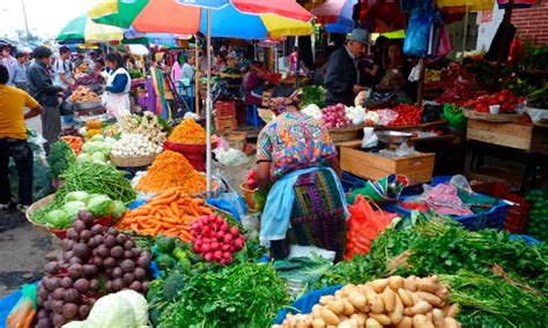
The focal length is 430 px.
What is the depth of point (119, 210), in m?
3.943
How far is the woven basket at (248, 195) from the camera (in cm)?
484.8
